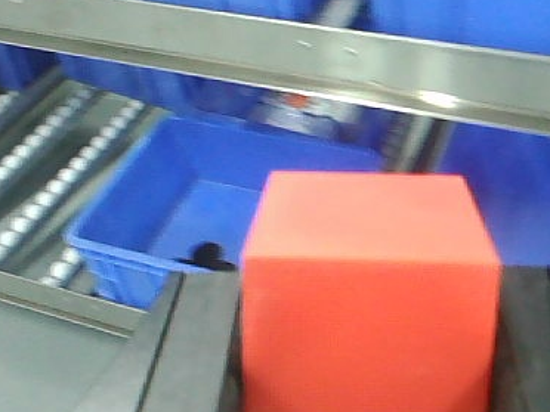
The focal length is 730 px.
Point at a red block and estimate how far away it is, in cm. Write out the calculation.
Position in the image: (368, 322)
Edges: (241, 320), (495, 326)
Span in pixels = √((495 − 241)² + (326 − 320)²) = 254 px
Real span ≈ 3.5 cm
Distance from the camera = focal length × real span / span in pixels = 730 × 3.5 / 254 = 10.1 cm
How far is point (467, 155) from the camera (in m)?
1.51
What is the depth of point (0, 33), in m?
0.99
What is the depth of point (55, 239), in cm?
152.4
